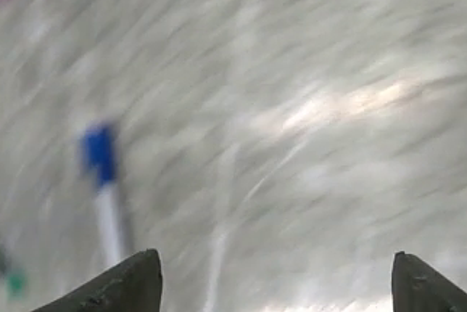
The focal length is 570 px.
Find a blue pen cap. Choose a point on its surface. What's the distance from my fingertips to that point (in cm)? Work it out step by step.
Where the fingertips would meet: pixel (273, 270), depth: about 14.9 cm
Blue pen cap: pixel (97, 142), depth: about 30.2 cm
Ahead = object depth - fingertip depth = 30.2 - 14.9 = 15.3 cm
Right of the fingertips: about -9.8 cm
Down from the fingertips: about -4.8 cm
Distance = sqrt(ahead^2 + right^2 + down^2) = sqrt(15.3^2 + (-9.8)^2 + (-4.8)^2) = 18.8 cm
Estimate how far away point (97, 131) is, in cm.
30.3
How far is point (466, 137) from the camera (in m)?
0.23
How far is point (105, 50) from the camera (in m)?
0.31
